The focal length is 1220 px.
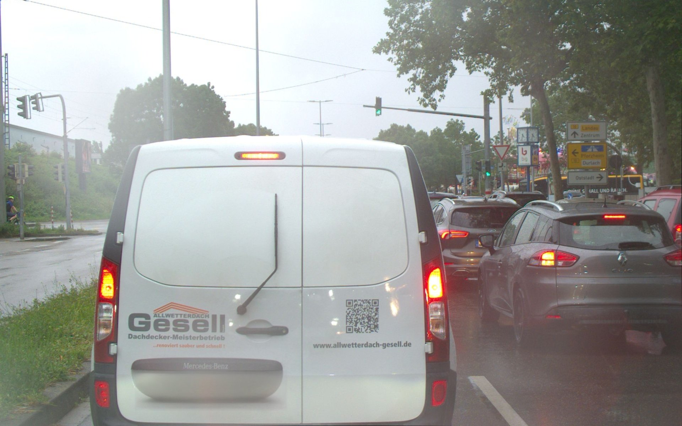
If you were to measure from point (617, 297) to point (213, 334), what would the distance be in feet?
21.8

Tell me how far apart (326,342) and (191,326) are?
2.00 feet

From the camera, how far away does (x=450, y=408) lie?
5.49 m

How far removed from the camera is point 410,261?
5.51 metres

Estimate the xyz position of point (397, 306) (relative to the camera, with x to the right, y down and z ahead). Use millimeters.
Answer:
(265, 441, 5505)

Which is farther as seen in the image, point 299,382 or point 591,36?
point 591,36

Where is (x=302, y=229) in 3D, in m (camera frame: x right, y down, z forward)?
(-0.16, 0.09, 5.49)

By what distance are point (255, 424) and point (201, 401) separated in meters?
0.26

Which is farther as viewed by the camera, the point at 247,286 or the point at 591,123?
the point at 591,123

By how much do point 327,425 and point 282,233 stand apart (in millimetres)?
879

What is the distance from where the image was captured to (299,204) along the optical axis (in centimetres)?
550

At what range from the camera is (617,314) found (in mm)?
11329

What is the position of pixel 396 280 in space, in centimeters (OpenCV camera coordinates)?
(26, 32, 551)

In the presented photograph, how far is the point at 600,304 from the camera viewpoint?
11314 mm

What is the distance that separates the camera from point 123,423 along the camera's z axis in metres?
5.50

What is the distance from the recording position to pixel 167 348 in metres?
5.48

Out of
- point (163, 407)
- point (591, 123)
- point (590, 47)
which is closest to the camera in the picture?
point (163, 407)

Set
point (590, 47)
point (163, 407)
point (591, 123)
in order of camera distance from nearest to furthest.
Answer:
point (163, 407) < point (590, 47) < point (591, 123)

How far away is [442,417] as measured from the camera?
18.1ft

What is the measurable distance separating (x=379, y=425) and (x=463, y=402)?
1.30 feet

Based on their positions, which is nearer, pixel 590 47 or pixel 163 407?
pixel 163 407

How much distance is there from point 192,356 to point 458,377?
1215 mm

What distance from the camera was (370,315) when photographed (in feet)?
18.0
